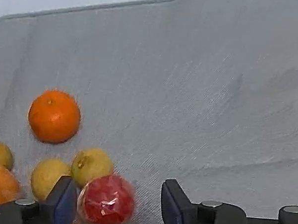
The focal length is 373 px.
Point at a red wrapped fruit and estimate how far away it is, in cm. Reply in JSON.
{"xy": [107, 202], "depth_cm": 20.0}
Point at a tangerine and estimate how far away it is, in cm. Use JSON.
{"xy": [55, 116], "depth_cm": 25.4}
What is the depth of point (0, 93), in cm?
31.5
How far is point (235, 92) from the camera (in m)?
0.267
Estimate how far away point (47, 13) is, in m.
0.400
